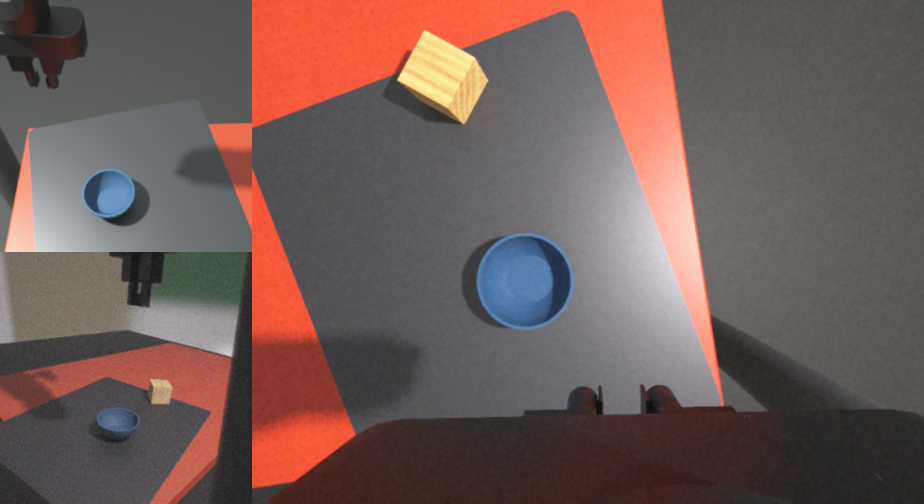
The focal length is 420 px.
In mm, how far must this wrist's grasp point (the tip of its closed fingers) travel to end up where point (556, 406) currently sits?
304

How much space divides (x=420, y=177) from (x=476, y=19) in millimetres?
175

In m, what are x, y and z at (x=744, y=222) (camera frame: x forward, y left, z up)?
(1.360, -0.510, 0.097)

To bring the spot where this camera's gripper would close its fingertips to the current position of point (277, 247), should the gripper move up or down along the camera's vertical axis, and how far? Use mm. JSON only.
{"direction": "up", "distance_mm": 64}

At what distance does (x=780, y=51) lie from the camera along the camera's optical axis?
1.355 meters

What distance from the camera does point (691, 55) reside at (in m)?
1.354

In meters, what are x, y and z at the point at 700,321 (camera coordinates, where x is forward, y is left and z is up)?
(0.444, -0.120, -0.074)

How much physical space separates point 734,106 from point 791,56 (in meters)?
0.248

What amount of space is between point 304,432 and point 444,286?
21.4cm

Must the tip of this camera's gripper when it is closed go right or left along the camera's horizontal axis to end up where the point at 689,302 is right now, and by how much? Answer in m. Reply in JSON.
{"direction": "right", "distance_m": 0.094}

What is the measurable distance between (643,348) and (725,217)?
1017 mm

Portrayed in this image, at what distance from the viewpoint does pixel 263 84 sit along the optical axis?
43.8 cm

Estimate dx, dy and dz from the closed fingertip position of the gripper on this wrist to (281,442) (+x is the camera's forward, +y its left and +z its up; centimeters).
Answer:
(28.1, 33.6, -14.2)

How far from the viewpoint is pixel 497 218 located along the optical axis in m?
0.441

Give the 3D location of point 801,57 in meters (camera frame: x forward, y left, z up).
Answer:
(1.356, -0.692, 0.631)

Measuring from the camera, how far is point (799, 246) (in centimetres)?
136.2

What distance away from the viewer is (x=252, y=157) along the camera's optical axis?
439 millimetres

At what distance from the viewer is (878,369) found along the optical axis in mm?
1367

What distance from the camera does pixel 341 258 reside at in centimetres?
44.0

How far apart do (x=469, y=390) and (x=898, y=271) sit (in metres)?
1.468

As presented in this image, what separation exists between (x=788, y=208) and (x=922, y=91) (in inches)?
22.62

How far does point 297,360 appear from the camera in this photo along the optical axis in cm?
44.1
